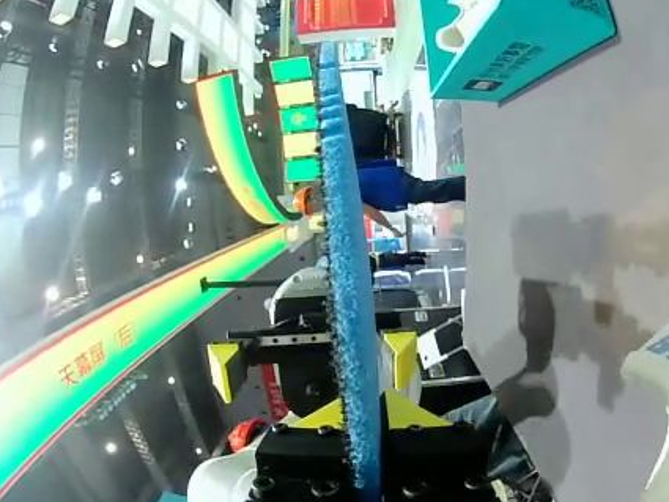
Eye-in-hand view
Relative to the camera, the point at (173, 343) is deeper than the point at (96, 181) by 155 centimeters.
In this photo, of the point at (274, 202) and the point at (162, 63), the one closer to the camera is the point at (162, 63).
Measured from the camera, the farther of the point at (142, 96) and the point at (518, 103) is the point at (142, 96).
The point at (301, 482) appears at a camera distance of 7 centimeters.
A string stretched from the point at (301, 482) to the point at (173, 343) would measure 713 centimeters.
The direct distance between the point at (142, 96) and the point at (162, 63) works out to 85 centimeters.
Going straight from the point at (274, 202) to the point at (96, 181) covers 437 centimeters.
